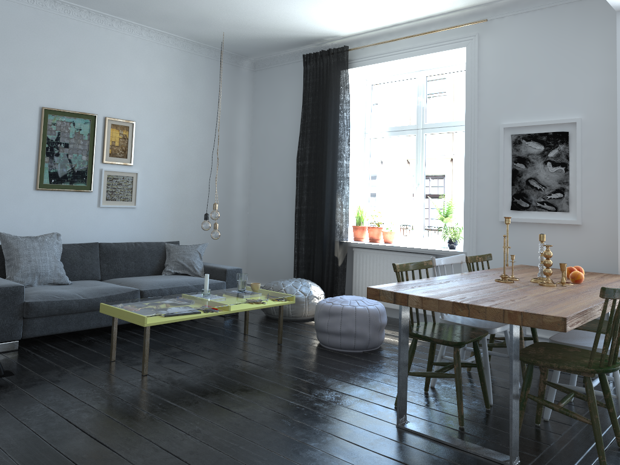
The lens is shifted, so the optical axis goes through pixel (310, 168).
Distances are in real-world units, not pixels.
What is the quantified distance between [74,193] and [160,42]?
2002 mm

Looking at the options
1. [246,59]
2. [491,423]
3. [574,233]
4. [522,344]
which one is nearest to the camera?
[491,423]

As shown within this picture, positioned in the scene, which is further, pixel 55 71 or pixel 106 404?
pixel 55 71

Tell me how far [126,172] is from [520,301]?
4508 millimetres

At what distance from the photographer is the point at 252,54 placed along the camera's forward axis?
22.7 feet

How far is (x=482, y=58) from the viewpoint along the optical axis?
5.11 metres

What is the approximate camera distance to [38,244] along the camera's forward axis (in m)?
4.61

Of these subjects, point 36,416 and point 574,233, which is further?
point 574,233

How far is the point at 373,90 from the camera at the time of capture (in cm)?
656

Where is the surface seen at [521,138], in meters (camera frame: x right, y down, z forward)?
(1.90, -0.28, 4.80)

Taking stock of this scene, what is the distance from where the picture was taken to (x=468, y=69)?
17.0 ft

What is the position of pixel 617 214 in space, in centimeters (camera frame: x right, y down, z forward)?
(245, 36, 425)

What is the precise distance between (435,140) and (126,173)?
11.3 ft

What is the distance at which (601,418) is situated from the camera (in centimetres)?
301

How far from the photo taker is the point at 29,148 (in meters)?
5.14

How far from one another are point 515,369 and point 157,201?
4.63 meters

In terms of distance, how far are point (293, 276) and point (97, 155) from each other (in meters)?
2.60

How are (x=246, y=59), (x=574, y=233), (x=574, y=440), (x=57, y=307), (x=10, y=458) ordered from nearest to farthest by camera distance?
1. (x=10, y=458)
2. (x=574, y=440)
3. (x=57, y=307)
4. (x=574, y=233)
5. (x=246, y=59)

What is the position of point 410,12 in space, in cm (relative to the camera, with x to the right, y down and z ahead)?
(99, -155, 529)

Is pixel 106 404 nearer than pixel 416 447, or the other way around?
pixel 416 447

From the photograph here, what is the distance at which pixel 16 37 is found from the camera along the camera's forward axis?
508cm

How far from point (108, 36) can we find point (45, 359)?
11.3ft

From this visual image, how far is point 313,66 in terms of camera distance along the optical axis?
6.37 m
